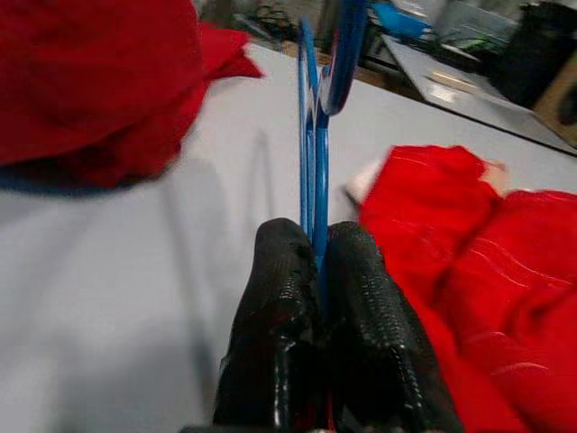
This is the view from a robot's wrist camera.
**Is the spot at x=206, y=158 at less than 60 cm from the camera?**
Yes.

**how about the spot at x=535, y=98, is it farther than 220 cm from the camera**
No.

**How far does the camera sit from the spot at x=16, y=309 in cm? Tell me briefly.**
About 15.4 cm.

